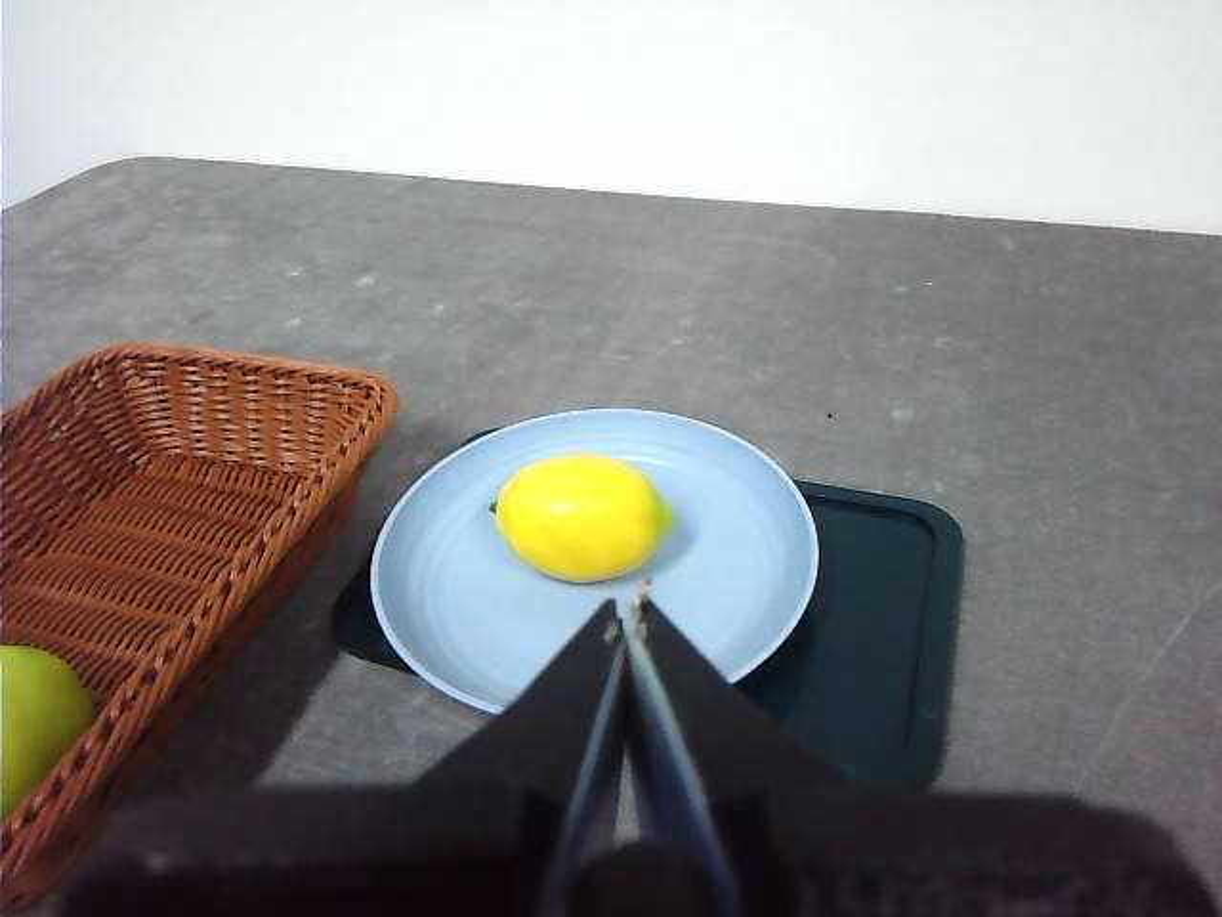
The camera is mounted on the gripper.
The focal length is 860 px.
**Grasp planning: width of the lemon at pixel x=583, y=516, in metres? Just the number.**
0.076

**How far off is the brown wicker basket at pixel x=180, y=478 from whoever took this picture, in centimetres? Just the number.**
46.5

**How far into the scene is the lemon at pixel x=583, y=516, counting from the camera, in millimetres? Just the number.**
362

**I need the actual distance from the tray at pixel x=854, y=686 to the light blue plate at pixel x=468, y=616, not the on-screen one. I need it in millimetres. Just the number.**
166

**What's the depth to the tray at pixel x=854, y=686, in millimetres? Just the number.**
348

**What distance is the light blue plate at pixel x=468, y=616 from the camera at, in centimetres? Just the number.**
38.0

